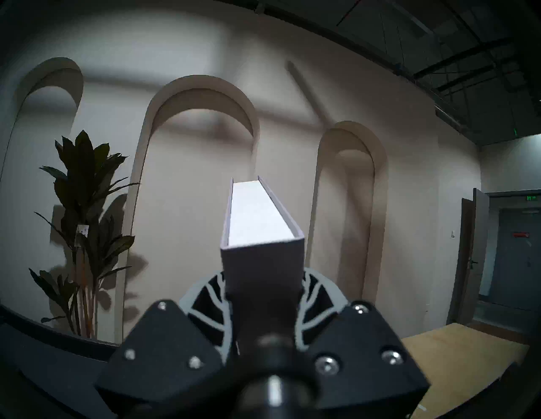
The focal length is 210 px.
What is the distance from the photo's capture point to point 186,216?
1511 millimetres

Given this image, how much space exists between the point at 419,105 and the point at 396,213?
138.4 cm

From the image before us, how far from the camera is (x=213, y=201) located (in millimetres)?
1573

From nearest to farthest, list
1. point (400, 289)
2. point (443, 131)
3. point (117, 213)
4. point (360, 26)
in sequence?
1. point (117, 213)
2. point (400, 289)
3. point (443, 131)
4. point (360, 26)

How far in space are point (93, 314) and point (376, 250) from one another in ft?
7.528

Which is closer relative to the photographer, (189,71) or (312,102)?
(189,71)

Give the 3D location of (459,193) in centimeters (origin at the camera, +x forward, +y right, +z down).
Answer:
(262.9, 286.6, -21.4)

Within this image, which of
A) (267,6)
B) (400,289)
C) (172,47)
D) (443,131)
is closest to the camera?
(172,47)

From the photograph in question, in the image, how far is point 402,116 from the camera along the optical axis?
1.989 m

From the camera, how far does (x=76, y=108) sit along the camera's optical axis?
1268 mm

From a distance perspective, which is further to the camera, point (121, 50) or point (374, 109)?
point (374, 109)

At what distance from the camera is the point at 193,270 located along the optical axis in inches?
59.61

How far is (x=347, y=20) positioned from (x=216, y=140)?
11.849 feet

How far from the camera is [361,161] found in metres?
2.011

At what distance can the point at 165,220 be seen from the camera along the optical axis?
1.468m

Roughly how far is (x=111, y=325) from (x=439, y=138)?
411.2 cm

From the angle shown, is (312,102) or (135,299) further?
(312,102)

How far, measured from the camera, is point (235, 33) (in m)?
1.471

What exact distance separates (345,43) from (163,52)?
5.762 ft

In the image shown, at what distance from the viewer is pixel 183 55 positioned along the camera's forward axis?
4.414 ft

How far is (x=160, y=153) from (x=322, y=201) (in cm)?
139.9

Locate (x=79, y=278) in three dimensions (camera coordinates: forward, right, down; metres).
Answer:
(1.078, -1.167, 0.435)

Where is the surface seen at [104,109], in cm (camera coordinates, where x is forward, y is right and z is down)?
(118.0, -108.4, -66.2)
